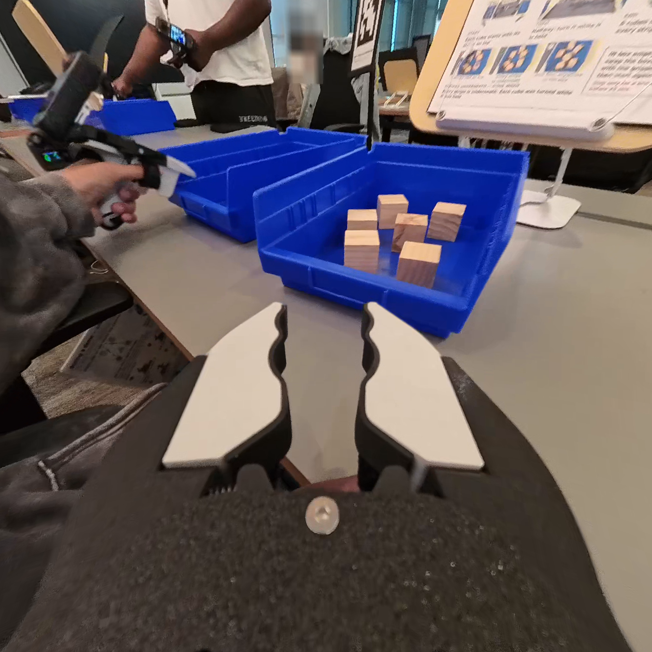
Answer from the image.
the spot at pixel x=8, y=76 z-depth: 257.4 cm.
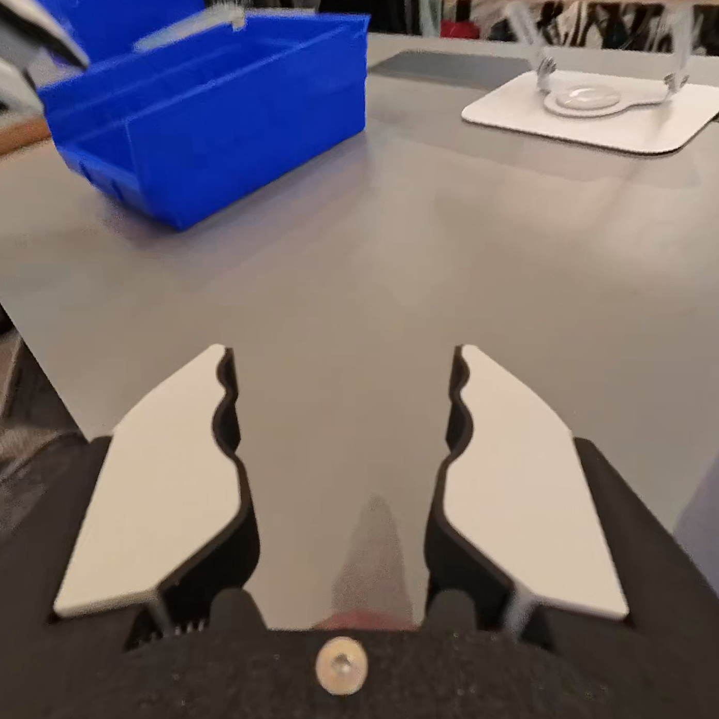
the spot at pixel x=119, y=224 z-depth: 42.5 cm.
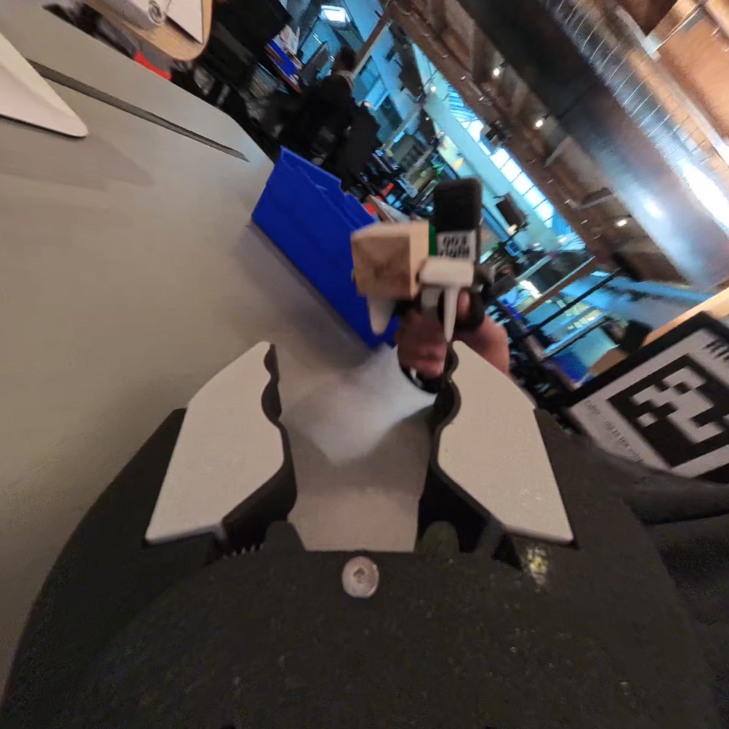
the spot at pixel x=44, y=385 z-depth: 15.6 cm.
